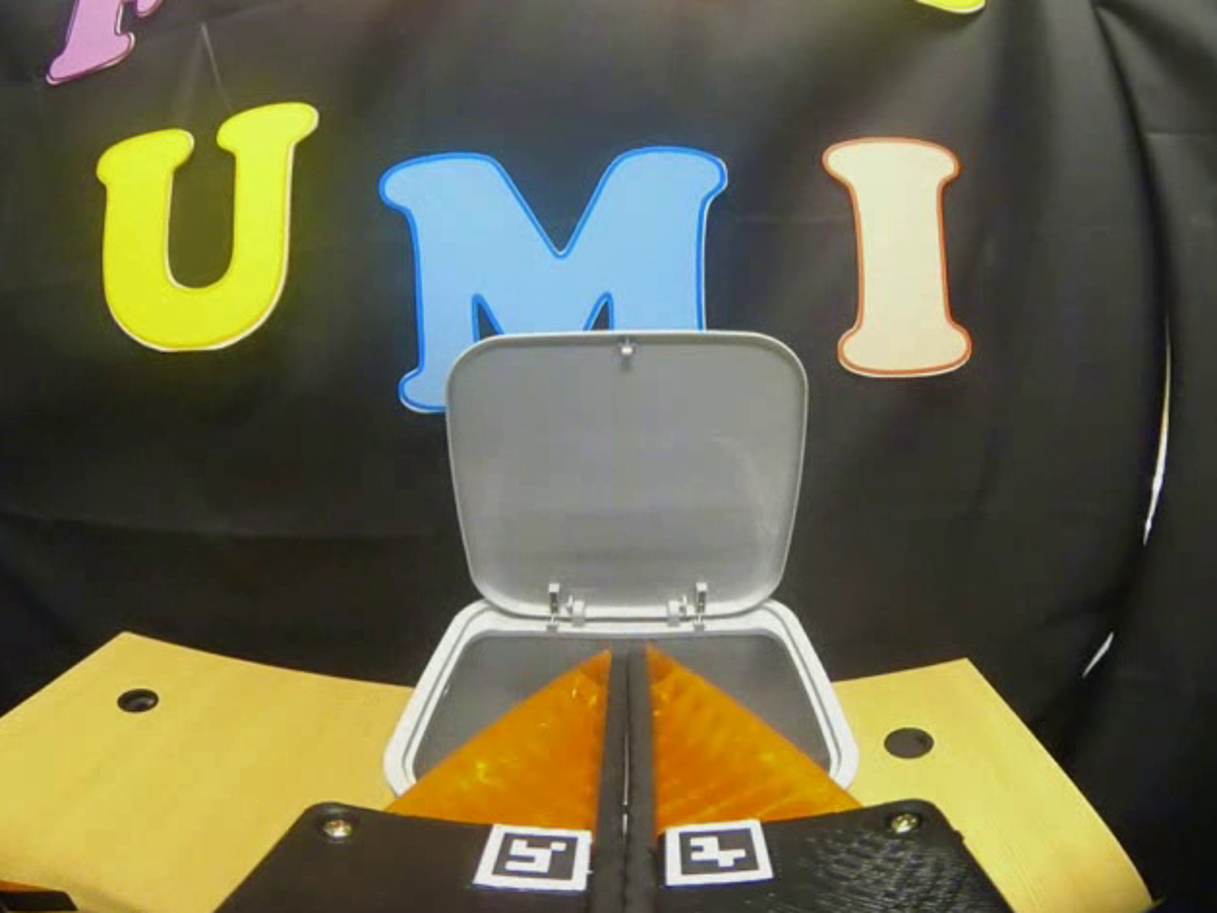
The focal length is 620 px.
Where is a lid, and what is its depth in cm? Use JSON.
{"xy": [620, 432], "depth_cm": 33.1}
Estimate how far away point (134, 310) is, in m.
0.546
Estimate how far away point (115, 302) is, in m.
0.539
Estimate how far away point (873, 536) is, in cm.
67.7
